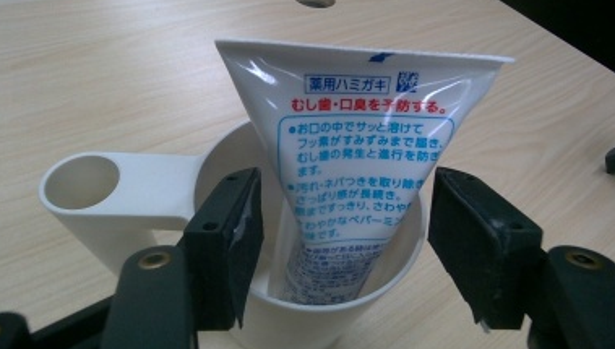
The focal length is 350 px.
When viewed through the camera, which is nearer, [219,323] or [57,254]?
[219,323]

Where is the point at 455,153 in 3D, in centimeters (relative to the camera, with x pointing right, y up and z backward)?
(11.6, 1.7, -27.3)

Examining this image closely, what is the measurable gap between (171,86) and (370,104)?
23.7 cm

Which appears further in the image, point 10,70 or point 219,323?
point 10,70

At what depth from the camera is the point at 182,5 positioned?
0.35 m

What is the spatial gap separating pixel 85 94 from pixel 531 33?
18.61 inches

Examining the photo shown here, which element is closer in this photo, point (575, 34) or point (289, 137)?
point (289, 137)

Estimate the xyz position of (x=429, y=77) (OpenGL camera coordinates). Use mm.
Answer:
(26, 21, -76)

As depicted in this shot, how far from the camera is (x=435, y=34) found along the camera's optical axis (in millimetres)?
380

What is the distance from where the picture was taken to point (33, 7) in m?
0.31

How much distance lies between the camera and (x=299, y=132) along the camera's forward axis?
0.255 feet

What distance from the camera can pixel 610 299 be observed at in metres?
0.06

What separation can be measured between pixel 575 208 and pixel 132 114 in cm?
33.1

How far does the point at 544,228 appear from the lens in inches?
9.50

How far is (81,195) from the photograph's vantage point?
11.7 centimetres

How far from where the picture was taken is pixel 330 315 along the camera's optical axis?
97 millimetres

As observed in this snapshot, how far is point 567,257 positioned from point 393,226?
0.04m

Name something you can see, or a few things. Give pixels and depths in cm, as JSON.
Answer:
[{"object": "toothpaste tube", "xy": [359, 164], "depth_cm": 8.2}, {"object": "white cup", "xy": [213, 172], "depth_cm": 12.0}]
